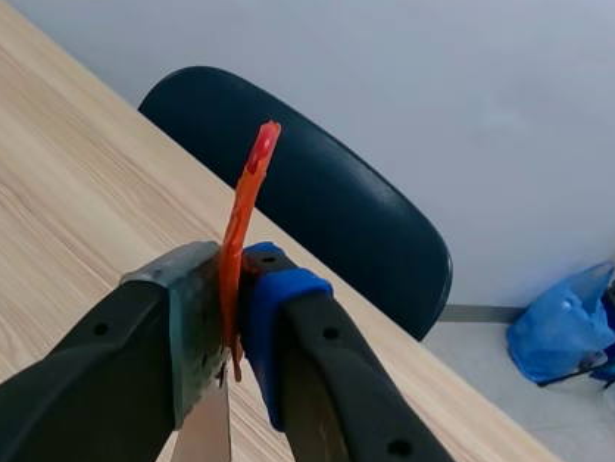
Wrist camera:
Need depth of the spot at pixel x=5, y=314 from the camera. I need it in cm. 41.9 cm
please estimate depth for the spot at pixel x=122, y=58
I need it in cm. 94.8 cm
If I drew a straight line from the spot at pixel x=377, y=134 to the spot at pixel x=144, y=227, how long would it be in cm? 76.8 cm
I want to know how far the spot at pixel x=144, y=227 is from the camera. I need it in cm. 55.3 cm
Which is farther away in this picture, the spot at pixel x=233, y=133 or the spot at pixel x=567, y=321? the spot at pixel x=567, y=321
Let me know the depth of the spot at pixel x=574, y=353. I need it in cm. 182.0 cm
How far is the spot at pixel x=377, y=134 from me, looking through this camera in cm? 123.0 cm
